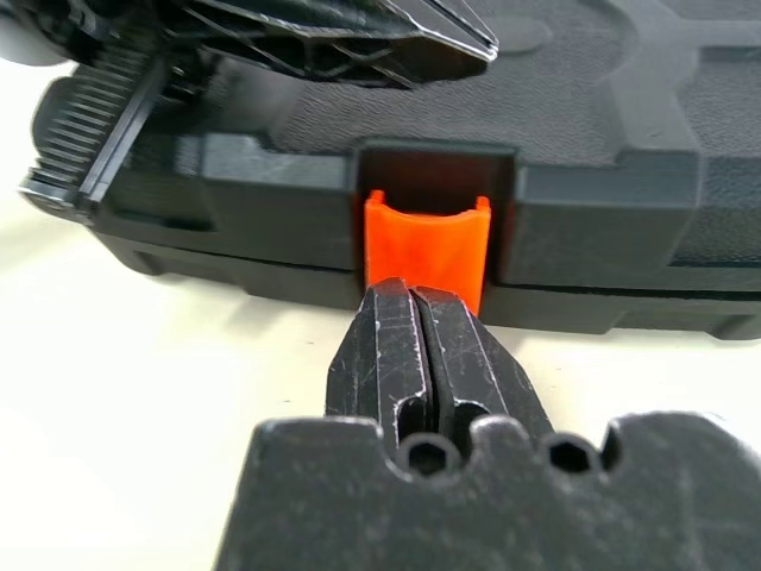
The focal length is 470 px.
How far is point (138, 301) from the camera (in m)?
0.163
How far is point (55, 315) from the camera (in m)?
0.160
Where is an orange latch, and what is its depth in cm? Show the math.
Pixel: (432, 250)
Edge pixels: (365, 249), (485, 256)
Apparent span = sqrt((485 - 365)**2 + (256 - 249)**2) = 120 px
Physical span ~ 2.8 cm
Distance = focal length * physical span / apparent span = 470 * 2.8 / 120 = 11.0 cm
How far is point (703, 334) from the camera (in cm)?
14.3
